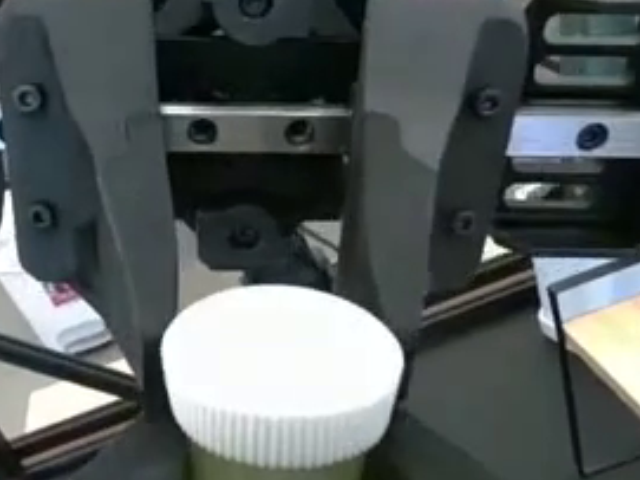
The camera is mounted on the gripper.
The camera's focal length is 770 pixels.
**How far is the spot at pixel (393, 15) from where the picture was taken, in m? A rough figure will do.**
Approximately 0.14 m

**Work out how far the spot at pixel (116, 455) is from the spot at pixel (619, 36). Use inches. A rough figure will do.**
Approximately 5 in

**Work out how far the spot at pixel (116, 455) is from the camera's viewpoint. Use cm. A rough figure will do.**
Approximately 8 cm

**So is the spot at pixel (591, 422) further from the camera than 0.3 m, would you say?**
Yes

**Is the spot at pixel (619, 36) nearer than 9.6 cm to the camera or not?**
No

